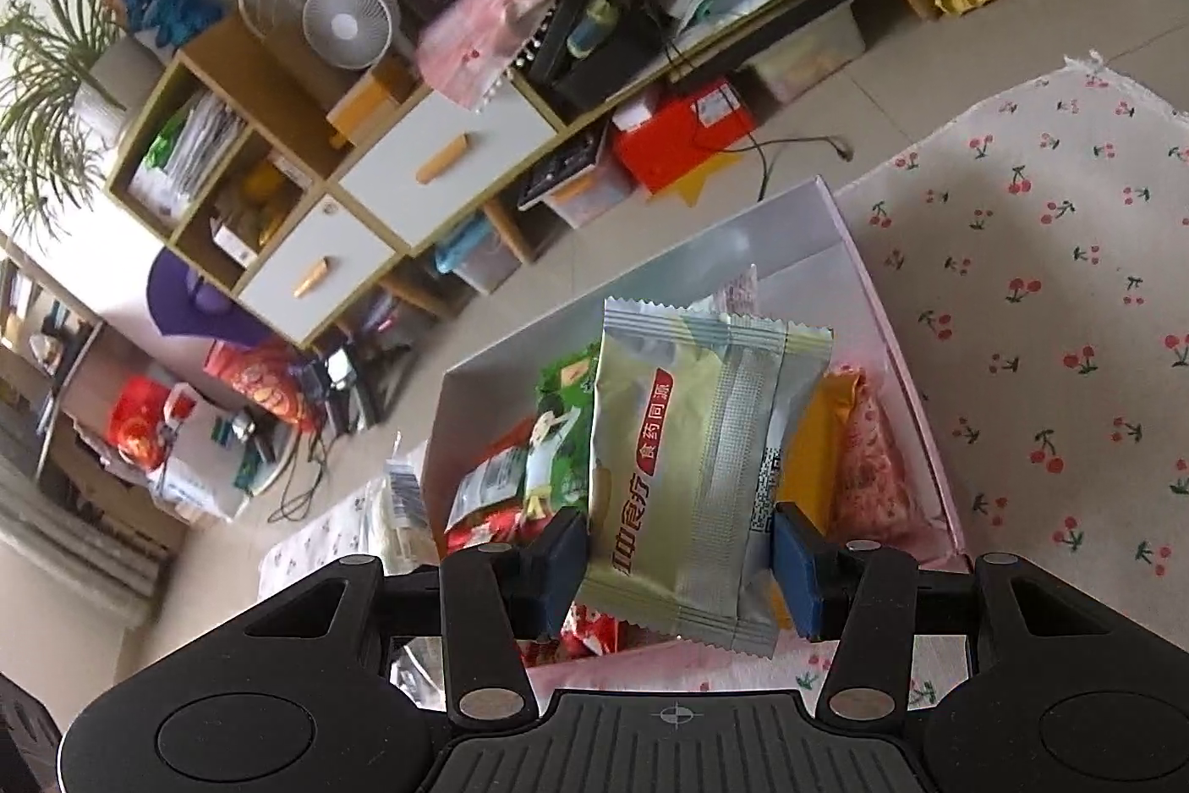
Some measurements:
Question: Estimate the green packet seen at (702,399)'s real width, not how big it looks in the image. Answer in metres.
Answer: 0.042

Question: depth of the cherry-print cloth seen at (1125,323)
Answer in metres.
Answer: 0.201

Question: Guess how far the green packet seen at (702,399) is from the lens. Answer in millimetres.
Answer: 141

